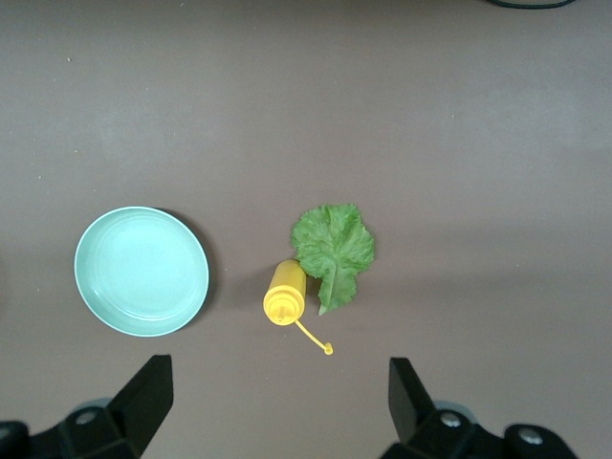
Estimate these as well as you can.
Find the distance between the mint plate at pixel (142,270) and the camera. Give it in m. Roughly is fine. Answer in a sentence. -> I'd estimate 0.56 meters.
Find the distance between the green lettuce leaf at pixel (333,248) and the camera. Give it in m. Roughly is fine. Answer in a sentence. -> I'd estimate 0.54 meters.
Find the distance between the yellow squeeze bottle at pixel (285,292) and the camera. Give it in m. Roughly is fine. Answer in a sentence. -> I'd estimate 0.42 meters.
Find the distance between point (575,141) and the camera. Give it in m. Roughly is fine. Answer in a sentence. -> I'd estimate 0.52 meters.
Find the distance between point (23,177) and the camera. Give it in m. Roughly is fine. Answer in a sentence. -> I'd estimate 0.54 meters.
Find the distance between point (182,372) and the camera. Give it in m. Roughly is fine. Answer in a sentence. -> I'd estimate 0.59 meters.
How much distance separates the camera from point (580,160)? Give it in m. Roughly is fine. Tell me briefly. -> Roughly 0.53 meters.
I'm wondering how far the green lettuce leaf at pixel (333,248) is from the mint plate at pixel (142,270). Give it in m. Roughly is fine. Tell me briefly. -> Around 0.29 meters.
